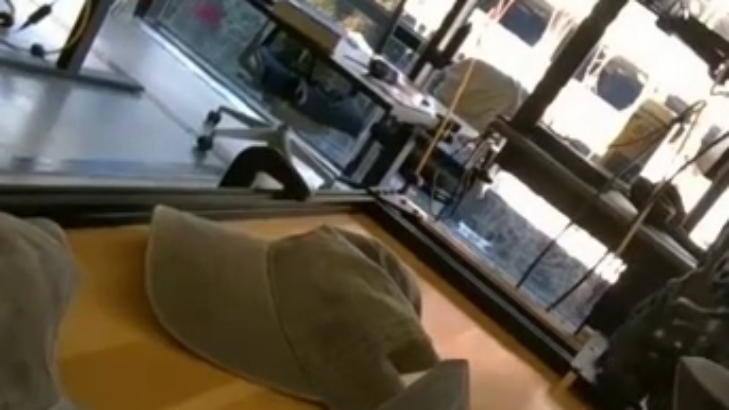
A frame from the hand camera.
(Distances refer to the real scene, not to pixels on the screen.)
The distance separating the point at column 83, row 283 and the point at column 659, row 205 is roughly 42.3 in.
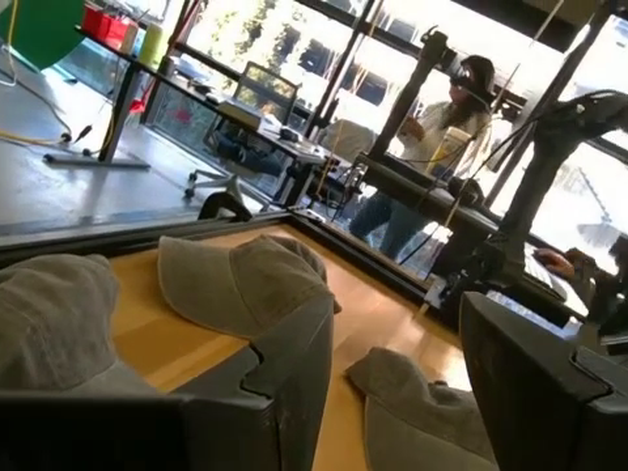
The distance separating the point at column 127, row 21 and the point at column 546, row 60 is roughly 115.4 in.
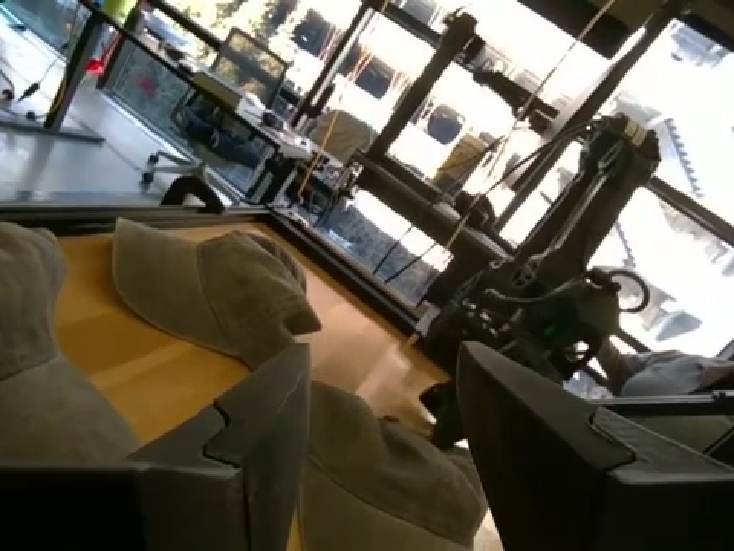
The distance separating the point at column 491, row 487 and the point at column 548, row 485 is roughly 0.8 in.
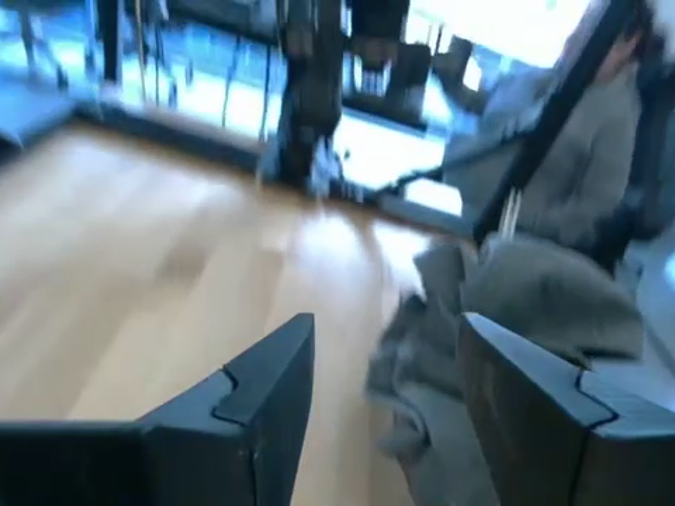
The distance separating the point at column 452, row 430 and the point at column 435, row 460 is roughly 0.9 in.
